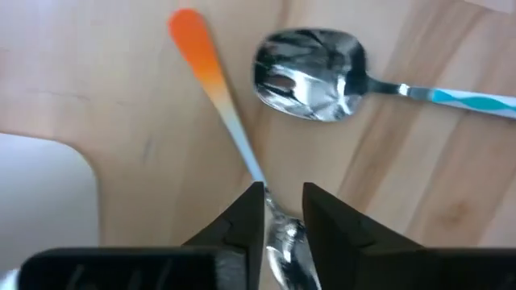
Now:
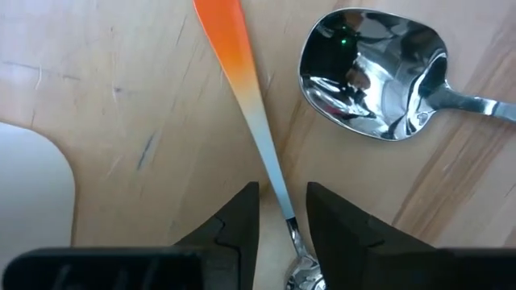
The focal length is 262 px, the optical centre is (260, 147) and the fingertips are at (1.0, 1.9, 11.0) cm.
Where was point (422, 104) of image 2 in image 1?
[349, 93]
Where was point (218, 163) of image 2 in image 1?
[204, 153]
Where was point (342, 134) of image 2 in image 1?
[295, 122]
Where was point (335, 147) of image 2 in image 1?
[292, 132]
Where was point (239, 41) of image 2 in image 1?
[207, 58]
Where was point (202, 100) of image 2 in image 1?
[186, 105]
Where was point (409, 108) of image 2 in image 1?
[339, 97]
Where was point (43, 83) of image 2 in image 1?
[63, 104]
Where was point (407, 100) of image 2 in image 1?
[336, 91]
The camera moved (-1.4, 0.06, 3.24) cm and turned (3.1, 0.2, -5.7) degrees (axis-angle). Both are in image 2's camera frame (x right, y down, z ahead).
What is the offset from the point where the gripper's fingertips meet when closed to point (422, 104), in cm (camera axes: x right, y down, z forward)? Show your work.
Match in image 1: (349, 93)
Lens distortion: small
Without the rotation = (349, 93) rotated by (-3.1, -0.2, 5.7) degrees = (351, 117)
Disparity in x = 351 - 422 = -71 px
Pixels from centre = 351 - 260 = 91 px
Depth = (focal length * move right - pixels from centre * move ahead) / disparity = (262 * (-1.4) - 91 * 3.24) / (-71) = (-366.8 - 294.84) / (-71) = -661.64 / (-71) = 9.3 cm
Right of the camera = (x - centre x) * depth / focal length = (422 - 260) * 9.3 / 262 = 5.8 cm
Down from the camera = (y - centre y) * depth / focal length = (104 - 147) * 9.3 / 262 = -1.5 cm
From the fingertips = (right, down, depth) - fingertips = (5.8, -1.5, 9.3) - (1.0, 1.9, 11.0) = (4.8, -3.4, -1.7) cm
Between the fingers? no
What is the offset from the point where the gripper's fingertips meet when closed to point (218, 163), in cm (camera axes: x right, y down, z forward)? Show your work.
Match in image 1: (204, 153)
Lens distortion: small
Without the rotation = (204, 153) rotated by (-3.1, -0.2, 5.7) degrees = (202, 162)
Disparity in x = 202 - 218 = -16 px
Pixels from centre = 202 - 260 = -58 px
Depth = (focal length * move right - pixels from centre * move ahead) / disparity = (262 * (-1.4) - (-58) * 3.24) / (-16) = (-366.8 - (-187.92)) / (-16) = -178.88 / (-16) = 11.2 cm
Right of the camera = (x - centre x) * depth / focal length = (218 - 260) * 11.2 / 262 = -1.8 cm
Down from the camera = (y - centre y) * depth / focal length = (163 - 147) * 11.2 / 262 = 0.7 cm
From the fingertips = (right, down, depth) - fingertips = (-1.8, 0.7, 11.2) - (1.0, 1.9, 11.0) = (-2.8, -1.2, 0.2) cm
Between the fingers? maybe
